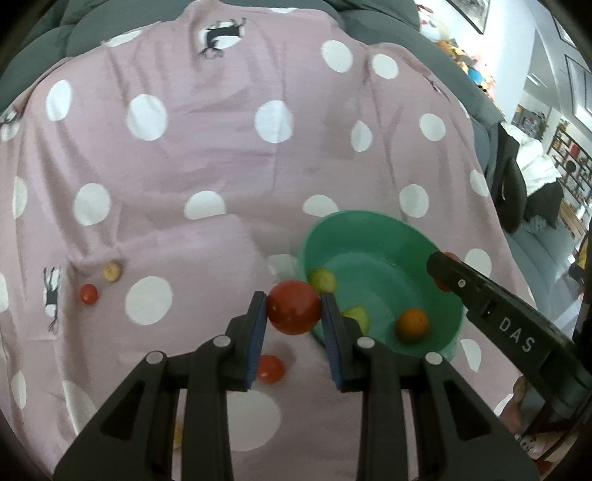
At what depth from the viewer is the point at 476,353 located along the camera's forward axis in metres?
0.256

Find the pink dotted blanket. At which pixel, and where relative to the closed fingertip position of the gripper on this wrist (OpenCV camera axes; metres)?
(222, 155), offset (-0.113, -0.168, 0.190)

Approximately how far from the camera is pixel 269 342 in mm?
225

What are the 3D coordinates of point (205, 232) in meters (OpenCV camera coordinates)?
(-0.127, -0.014, 0.301)

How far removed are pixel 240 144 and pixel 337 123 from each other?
186 millimetres

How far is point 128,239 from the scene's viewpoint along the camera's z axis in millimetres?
251

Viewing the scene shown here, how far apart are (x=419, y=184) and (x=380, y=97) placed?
20.3 centimetres

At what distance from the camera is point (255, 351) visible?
82mm

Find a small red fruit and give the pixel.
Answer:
[89,294]

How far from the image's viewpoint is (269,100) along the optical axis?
0.970 ft

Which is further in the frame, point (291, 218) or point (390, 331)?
point (291, 218)

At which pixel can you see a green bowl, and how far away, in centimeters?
(385, 229), 30.3 centimeters

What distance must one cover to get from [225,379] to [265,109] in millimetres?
345

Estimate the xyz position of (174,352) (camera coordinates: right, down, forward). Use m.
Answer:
(-0.131, 0.118, 0.199)

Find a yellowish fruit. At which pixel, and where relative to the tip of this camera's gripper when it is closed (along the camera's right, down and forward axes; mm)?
(112,272), offset (-244, 5, 97)

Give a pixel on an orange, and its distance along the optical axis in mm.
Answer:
(411,325), 231 mm

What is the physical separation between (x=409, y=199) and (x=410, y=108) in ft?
0.682

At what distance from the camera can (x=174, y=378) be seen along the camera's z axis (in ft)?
0.205

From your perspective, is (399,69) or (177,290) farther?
(399,69)

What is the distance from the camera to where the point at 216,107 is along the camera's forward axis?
270mm

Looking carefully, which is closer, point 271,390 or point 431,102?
point 271,390

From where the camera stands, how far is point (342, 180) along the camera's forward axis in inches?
17.00
